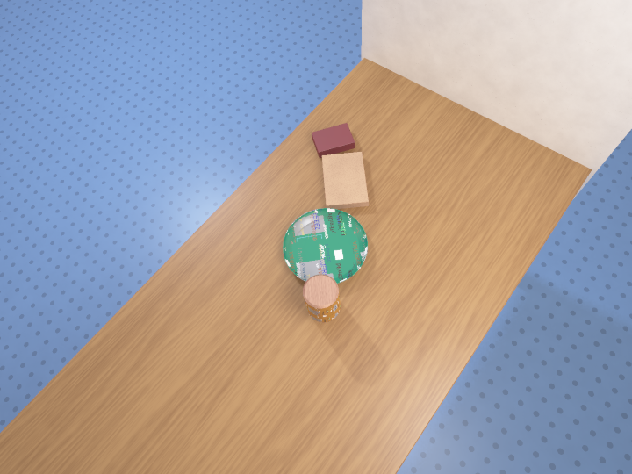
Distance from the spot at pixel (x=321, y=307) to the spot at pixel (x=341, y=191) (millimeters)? 337
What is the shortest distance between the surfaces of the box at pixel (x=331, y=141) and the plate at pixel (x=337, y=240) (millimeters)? 164
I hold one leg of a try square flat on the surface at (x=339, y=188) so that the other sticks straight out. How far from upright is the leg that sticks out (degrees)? 0
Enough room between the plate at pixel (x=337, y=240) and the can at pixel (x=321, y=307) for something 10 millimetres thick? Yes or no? No.
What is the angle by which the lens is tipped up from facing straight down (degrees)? 27
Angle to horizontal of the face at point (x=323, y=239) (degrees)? 0
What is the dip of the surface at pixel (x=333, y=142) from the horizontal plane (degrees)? 1
